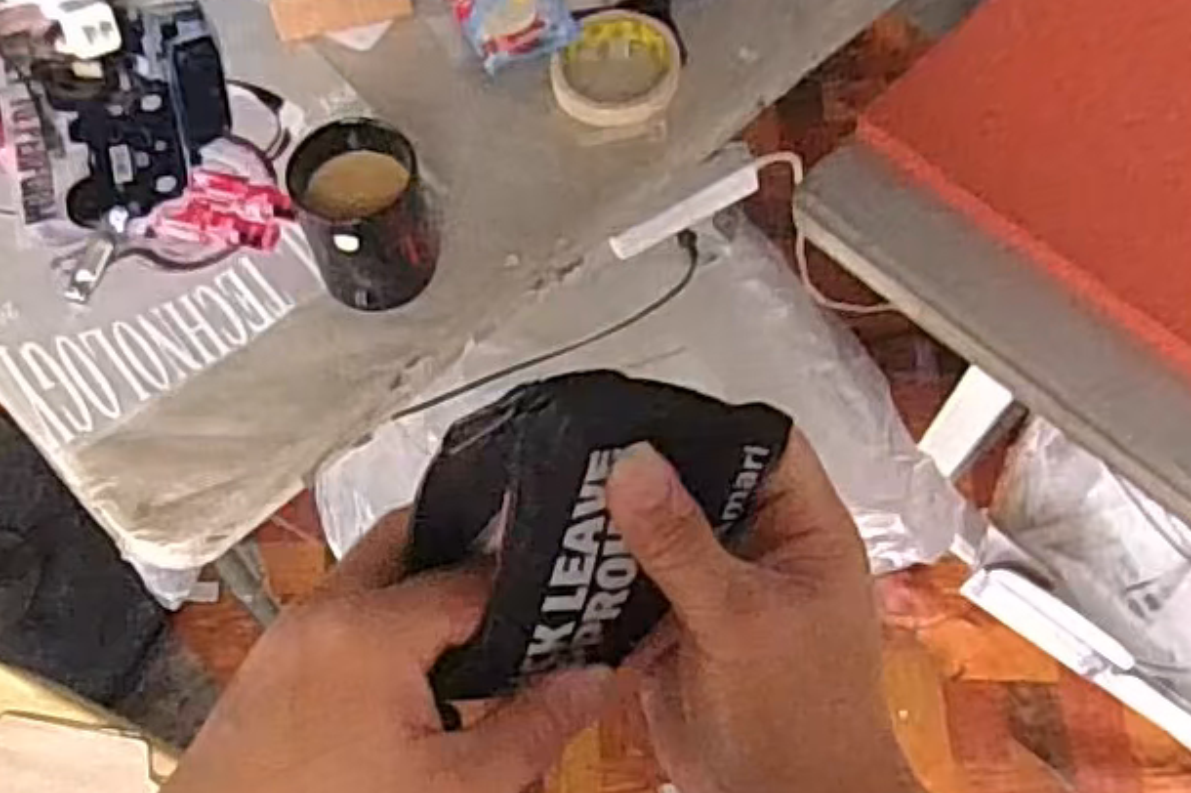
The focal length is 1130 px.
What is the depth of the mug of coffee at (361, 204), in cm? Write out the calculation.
Edge pixels: (334, 121), (396, 309)
Physical size ≈ 13.2 cm
Apparent size = √((396 − 334)² + (309 − 121)²) = 198 px
Depth = focal length × physical size ÷ apparent size = 1130 × 13.2 ÷ 198 = 75.3 cm
